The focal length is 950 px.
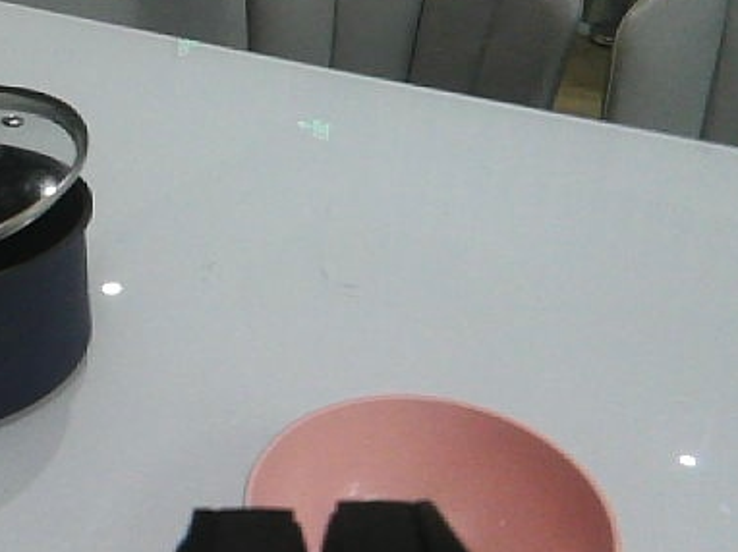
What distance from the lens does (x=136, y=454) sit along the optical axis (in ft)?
1.45

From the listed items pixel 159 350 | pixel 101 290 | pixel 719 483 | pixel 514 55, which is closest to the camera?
pixel 719 483

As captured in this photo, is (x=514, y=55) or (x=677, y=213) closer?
(x=677, y=213)

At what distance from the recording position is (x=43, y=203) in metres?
0.43

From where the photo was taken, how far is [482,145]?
82.6 centimetres

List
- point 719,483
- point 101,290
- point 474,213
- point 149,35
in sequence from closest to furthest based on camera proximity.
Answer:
point 719,483 → point 101,290 → point 474,213 → point 149,35

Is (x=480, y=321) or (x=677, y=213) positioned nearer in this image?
(x=480, y=321)

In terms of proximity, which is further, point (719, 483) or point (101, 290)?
point (101, 290)

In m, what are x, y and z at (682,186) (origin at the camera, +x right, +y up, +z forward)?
(0.247, 0.070, 0.785)

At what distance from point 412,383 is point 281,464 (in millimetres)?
161

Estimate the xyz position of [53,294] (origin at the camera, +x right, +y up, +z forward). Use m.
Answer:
(-0.149, -0.009, 0.440)

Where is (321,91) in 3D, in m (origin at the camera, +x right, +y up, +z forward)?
(-0.046, 0.176, 0.920)

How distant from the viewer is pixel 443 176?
0.76 meters

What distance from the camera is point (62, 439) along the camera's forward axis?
44.5cm

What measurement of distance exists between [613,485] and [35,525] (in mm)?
265

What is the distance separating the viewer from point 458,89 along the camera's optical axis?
55.50 inches

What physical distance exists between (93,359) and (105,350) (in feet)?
0.03

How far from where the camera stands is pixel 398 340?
0.55 meters

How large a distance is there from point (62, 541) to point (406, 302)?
0.880 ft

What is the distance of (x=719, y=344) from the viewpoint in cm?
57.9

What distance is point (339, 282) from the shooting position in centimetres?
60.2

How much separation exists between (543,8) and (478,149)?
535 mm

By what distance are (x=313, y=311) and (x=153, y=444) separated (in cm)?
15.1
